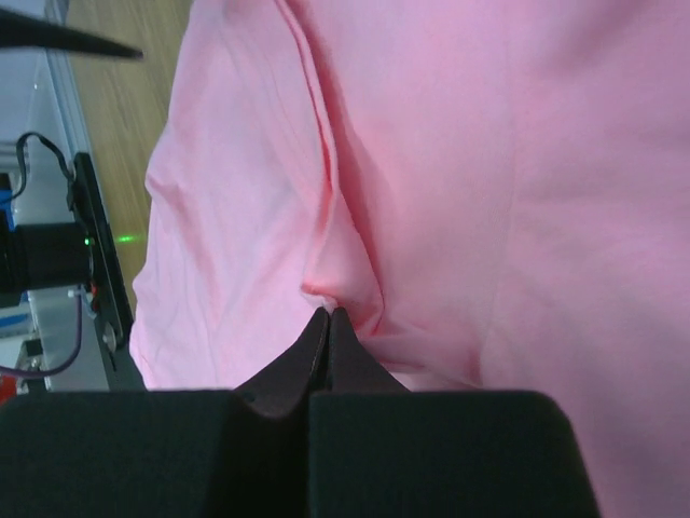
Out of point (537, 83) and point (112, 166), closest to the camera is point (537, 83).
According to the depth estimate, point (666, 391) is 9.5 centimetres from the camera.
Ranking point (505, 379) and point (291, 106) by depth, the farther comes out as point (291, 106).
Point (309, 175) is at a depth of 17.3 centimetres.
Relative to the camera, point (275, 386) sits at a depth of 8.1 centimetres.
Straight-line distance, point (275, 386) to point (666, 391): 8.7 centimetres.
